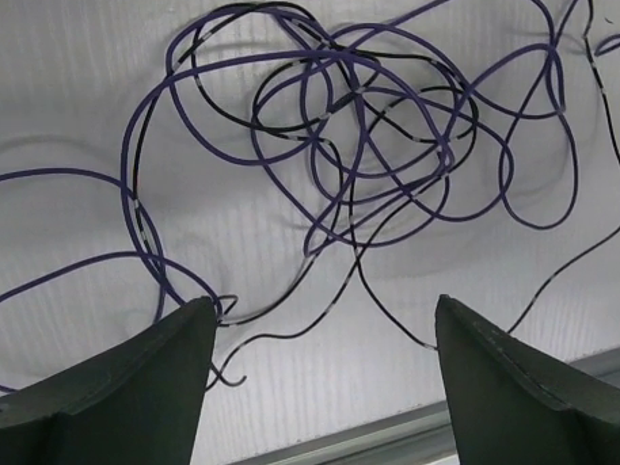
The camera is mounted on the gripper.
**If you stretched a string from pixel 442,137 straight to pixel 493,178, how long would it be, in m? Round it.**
0.03 meters

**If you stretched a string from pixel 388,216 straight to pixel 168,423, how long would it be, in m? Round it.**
0.14 meters

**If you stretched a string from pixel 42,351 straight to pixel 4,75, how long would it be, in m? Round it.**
0.10 meters

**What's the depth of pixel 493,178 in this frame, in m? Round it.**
Around 0.24 meters.

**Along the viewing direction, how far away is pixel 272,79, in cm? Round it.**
Somewhere near 19 centimeters.

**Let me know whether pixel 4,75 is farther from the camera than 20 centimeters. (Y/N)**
N

